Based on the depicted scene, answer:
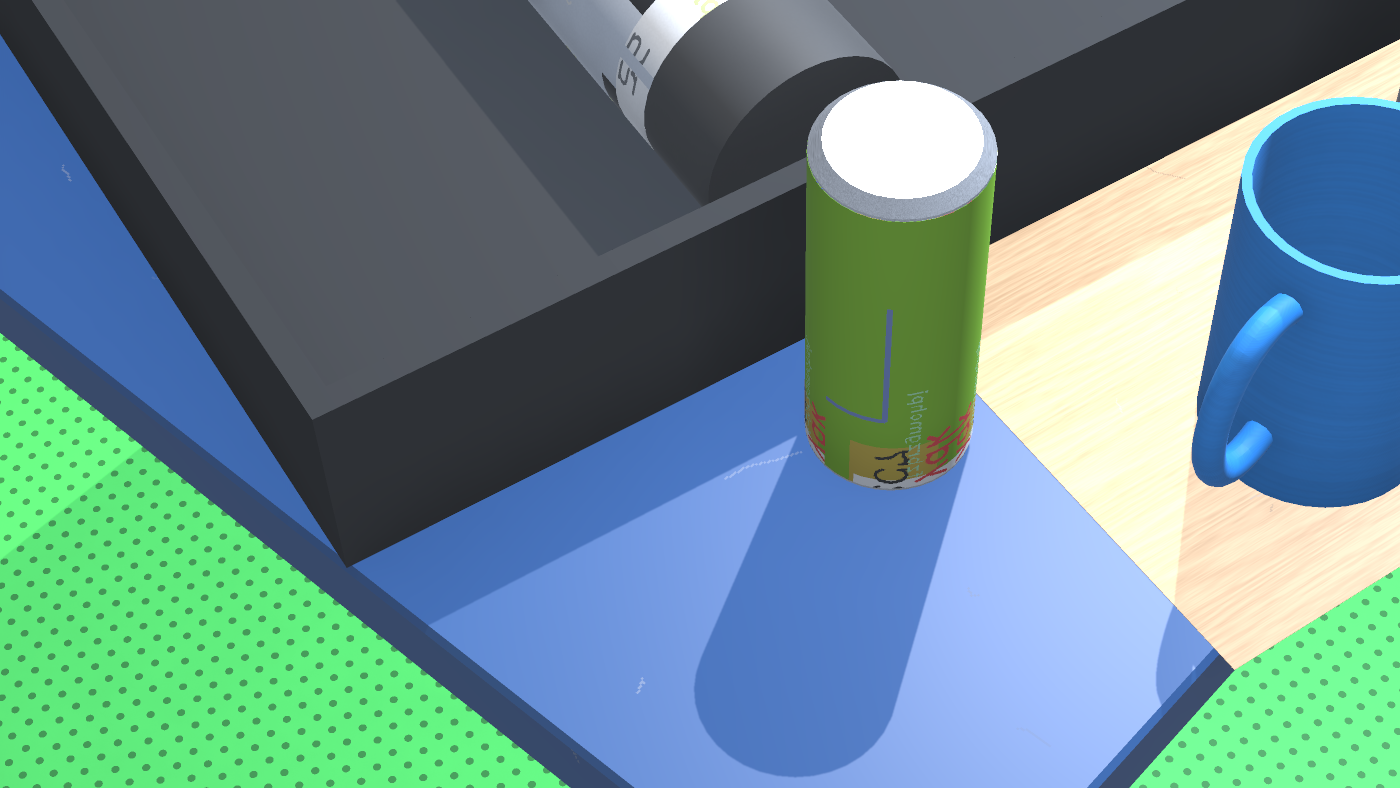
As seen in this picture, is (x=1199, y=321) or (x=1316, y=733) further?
(x=1316, y=733)

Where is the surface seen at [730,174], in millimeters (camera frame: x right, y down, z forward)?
(10, -70, 847)

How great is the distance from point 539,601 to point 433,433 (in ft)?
0.201

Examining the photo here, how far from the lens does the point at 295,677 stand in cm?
169.9

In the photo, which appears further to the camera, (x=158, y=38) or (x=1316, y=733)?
(x=1316, y=733)

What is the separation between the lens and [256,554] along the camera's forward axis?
1.759 meters

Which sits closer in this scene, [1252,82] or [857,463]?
[857,463]

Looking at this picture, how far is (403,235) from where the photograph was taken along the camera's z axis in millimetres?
894

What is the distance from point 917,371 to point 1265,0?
20.1cm

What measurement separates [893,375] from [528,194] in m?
0.183

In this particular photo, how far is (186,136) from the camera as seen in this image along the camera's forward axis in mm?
925

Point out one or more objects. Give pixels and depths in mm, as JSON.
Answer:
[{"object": "mug", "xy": [1309, 313], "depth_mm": 752}]

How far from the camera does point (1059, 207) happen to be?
89.6 cm

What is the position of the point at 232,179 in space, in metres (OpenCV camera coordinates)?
(-0.161, -0.074, 0.912)

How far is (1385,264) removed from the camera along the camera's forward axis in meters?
0.823

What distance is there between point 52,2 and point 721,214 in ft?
0.783

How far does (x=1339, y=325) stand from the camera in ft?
2.464

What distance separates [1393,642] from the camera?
169.3 cm
